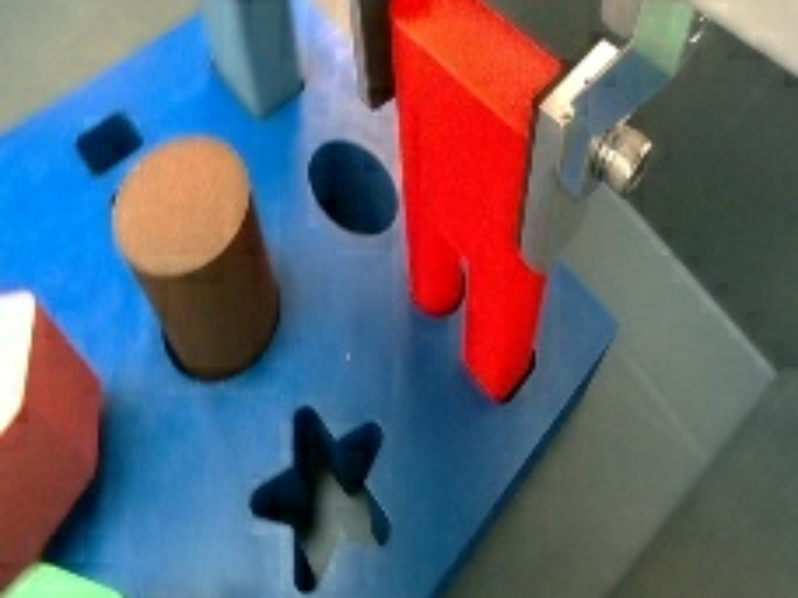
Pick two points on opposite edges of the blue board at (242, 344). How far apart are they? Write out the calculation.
True size ~ 23.0 cm
Edges: (30, 123), (457, 567)
Apparent size = sqrt((457 - 30)**2 + (567 - 123)**2) = 616 px
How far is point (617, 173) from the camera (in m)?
0.105
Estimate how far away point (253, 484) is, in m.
0.178
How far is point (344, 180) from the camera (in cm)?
25.9
